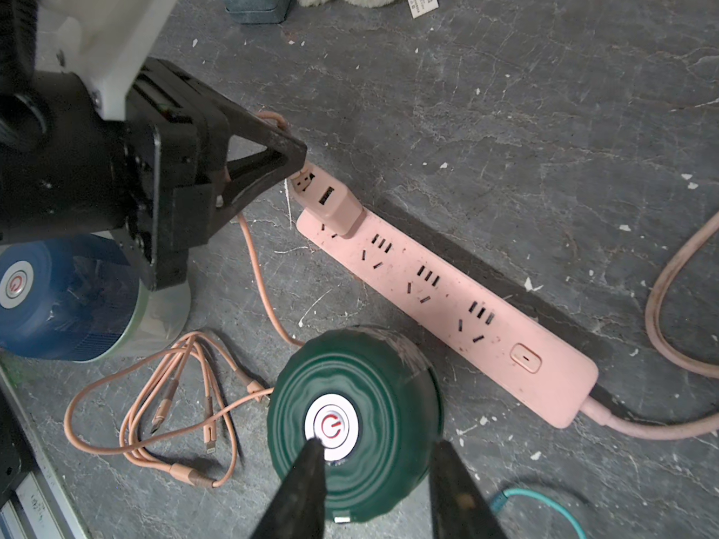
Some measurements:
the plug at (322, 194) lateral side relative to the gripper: left
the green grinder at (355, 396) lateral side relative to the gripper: left
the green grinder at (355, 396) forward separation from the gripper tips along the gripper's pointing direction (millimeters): 55
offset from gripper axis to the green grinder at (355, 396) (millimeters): left: 13, down: 41
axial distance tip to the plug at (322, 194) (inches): 6.5
